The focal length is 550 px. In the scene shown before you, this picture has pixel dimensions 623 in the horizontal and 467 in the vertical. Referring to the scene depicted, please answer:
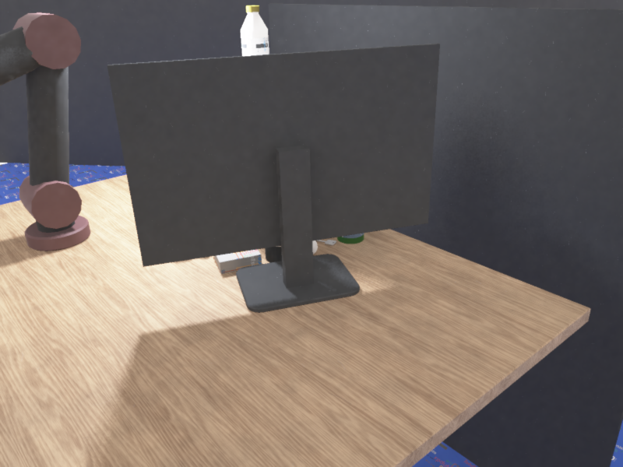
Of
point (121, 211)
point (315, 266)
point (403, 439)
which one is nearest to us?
point (403, 439)

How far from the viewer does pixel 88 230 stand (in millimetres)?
1310

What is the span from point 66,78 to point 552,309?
3.578 ft

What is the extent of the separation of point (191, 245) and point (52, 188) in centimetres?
43.5

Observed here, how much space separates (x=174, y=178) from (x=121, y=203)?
0.650m

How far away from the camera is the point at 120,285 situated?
3.615ft

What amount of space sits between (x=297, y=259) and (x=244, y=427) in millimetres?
369

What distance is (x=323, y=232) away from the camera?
41.62 inches

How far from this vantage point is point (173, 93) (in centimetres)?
87.7

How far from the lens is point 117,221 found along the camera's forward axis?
55.14 inches

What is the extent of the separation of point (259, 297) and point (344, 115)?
1.206ft

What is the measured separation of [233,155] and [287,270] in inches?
9.52

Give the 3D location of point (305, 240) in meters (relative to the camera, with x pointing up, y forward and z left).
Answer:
(-0.014, 1.023, 0.011)

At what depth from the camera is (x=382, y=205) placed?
1.071 meters

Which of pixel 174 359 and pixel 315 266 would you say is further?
pixel 315 266

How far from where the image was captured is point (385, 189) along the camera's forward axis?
3.473ft

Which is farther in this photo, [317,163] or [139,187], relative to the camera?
[317,163]

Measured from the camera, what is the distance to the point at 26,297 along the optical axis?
1.068 meters

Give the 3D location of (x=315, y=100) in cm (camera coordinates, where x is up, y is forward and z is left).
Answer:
(23.1, 94.8, -0.7)

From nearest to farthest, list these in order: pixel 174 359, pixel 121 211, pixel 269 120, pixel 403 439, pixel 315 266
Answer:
pixel 403 439
pixel 174 359
pixel 269 120
pixel 315 266
pixel 121 211

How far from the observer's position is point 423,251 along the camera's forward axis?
119.8 centimetres

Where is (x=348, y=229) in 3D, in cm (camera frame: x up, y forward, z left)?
(0.7, 107.1, -7.2)

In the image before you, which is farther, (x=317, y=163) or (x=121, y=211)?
(x=121, y=211)
